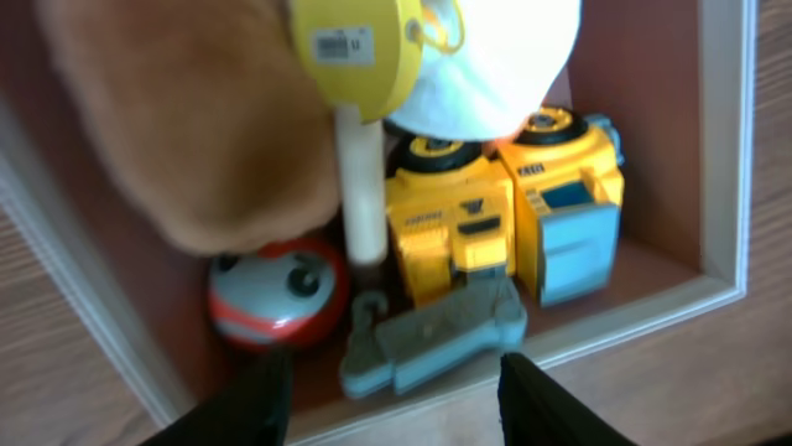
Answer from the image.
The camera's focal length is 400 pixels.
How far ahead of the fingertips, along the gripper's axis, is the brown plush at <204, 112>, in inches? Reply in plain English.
The forward distance from the fingertips along the gripper's axis to the brown plush at <204, 112> is 1.6 in.
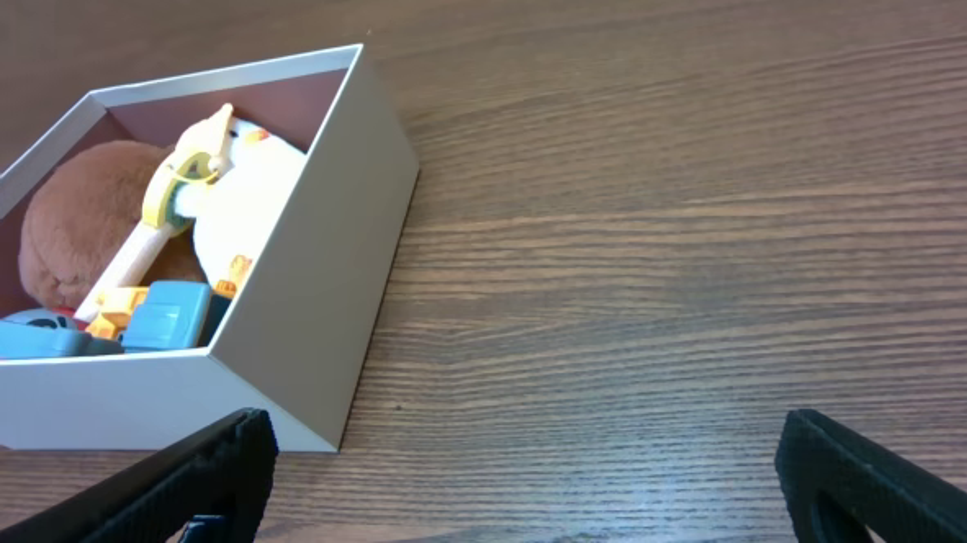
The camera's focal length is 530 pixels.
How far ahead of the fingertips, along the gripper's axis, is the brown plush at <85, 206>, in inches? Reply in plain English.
The forward distance from the fingertips along the gripper's axis to the brown plush at <85, 206> is 7.1 in.
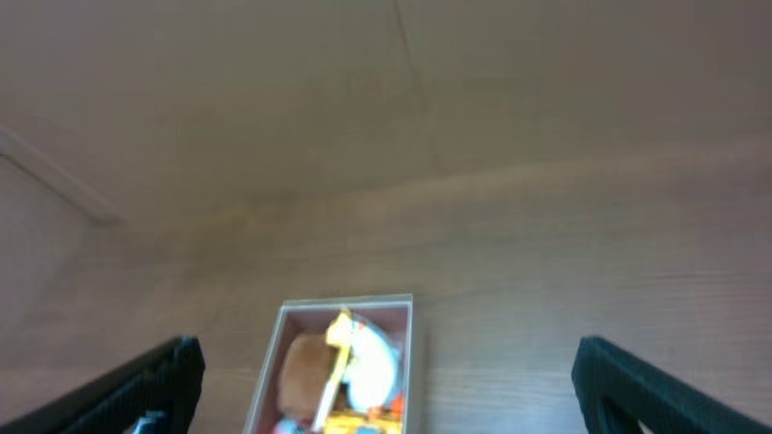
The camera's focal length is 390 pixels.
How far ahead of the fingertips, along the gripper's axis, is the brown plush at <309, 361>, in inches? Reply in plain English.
The forward distance from the fingertips along the gripper's axis to the brown plush at <309, 361> is 12.1 in.
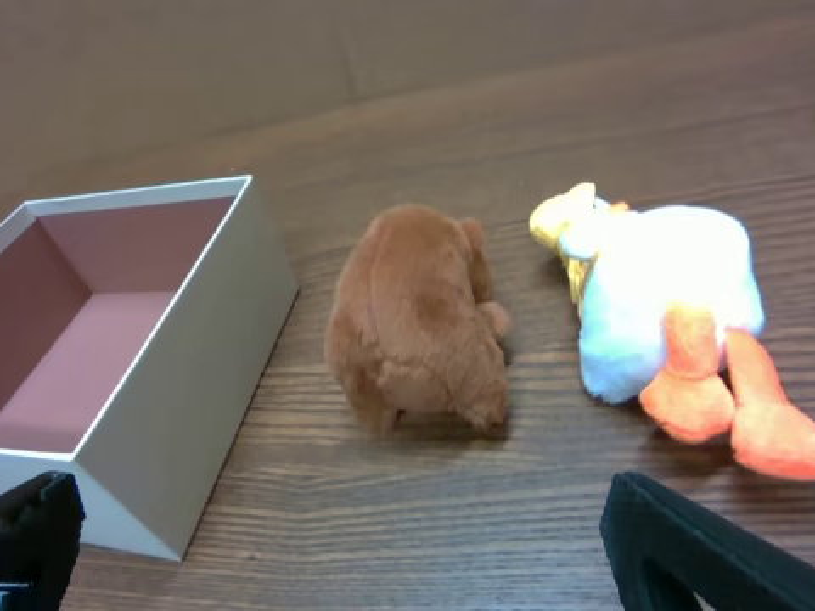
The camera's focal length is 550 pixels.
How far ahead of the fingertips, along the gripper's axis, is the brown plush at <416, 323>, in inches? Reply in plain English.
The forward distance from the fingertips along the gripper's axis to the brown plush at <416, 323> is 5.5 in.
